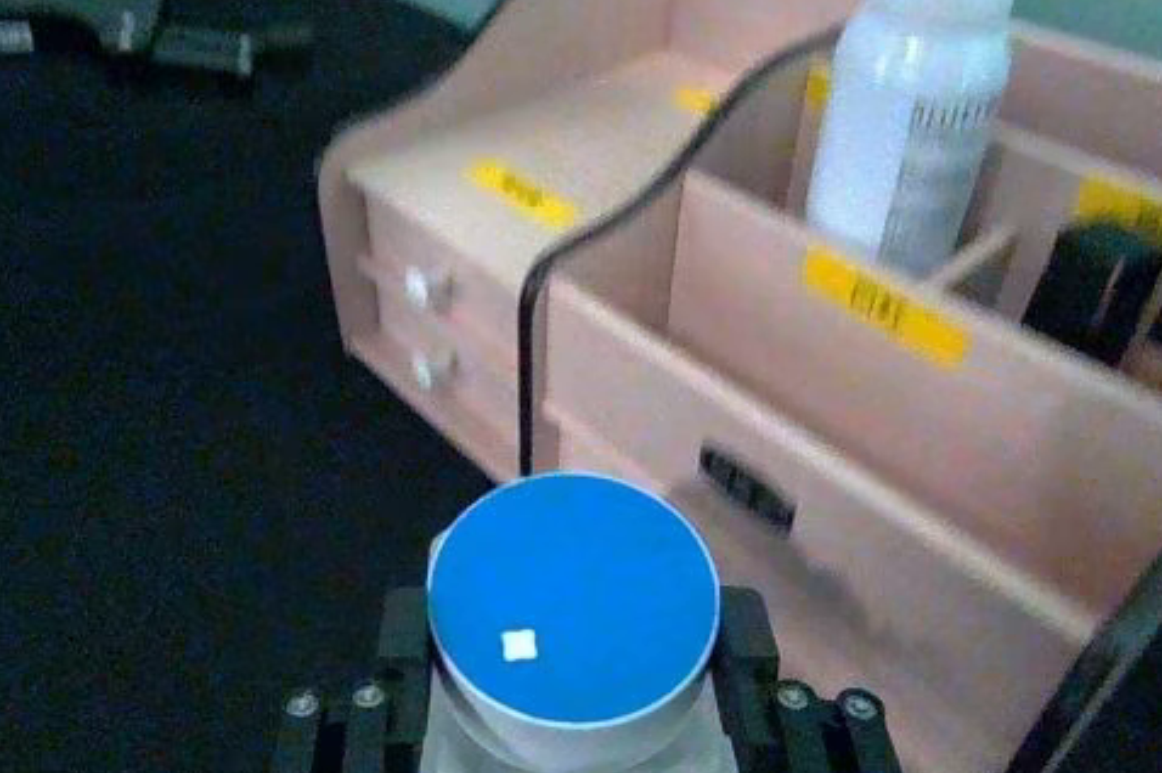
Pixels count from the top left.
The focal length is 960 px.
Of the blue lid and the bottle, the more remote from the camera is the bottle.
